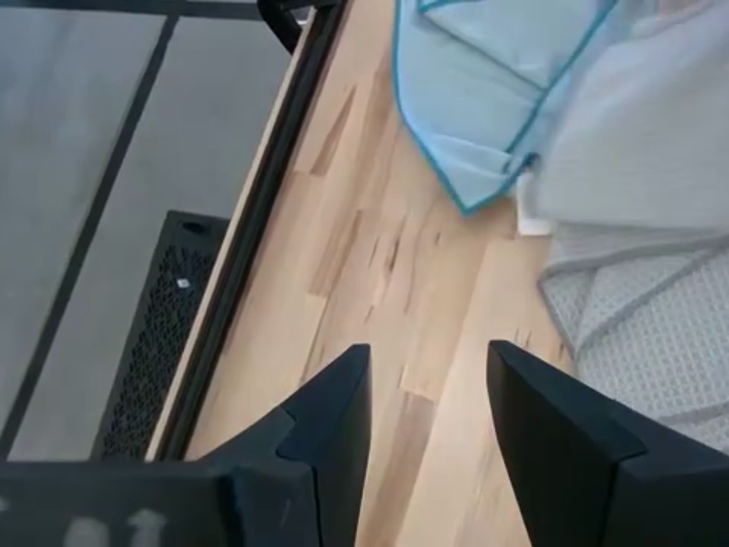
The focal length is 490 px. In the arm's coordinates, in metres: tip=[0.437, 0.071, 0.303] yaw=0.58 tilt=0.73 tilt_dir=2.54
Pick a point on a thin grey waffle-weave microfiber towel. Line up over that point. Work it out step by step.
Thin grey waffle-weave microfiber towel: pixel (708, 316)
Where the gripper would land: (521, 416)
Error right in the picture ≈ 0.140 m
Error up in the picture ≈ 0.067 m
Picture right, in the arm's axes = (cos(yaw), sin(yaw)) = (cos(0.58), sin(0.58)) = (0.836, 0.548)
Picture up, in the arm's axes = (-sin(yaw), cos(yaw)) = (-0.548, 0.836)
Move = error right × picture right + error up × picture up = 0.140 × (0.836, 0.548) + 0.067 × (-0.548, 0.836) = (0.080, 0.133) m
New position = tip + move = (0.437, 0.071) + (0.080, 0.133) = (0.517, 0.204) m
Length of the move = √(0.080² + 0.133²) = 0.155 m
Lined up already (within 0.02 m)? 0.155 ≥ 0.02, so no
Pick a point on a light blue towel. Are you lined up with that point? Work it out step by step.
Light blue towel: pixel (483, 85)
Where the gripper would land: (521, 416)
Error right in the picture ≈ -0.007 m
Error up in the picture ≈ 0.300 m
Picture right, in the arm's axes = (cos(yaw), sin(yaw)) = (cos(0.58), sin(0.58)) = (0.836, 0.548)
Picture up, in the arm's axes = (-sin(yaw), cos(yaw)) = (-0.548, 0.836)
Move = error right × picture right + error up × picture up = -0.007 × (0.836, 0.548) + 0.300 × (-0.548, 0.836) = (-0.170, 0.247) m
New position = tip + move = (0.437, 0.071) + (-0.170, 0.247) = (0.267, 0.318) m
Length of the move = √((-0.170)² + 0.247²) = 0.300 m
Lined up (within 0.02 m)? 0.300 ≥ 0.02, so no
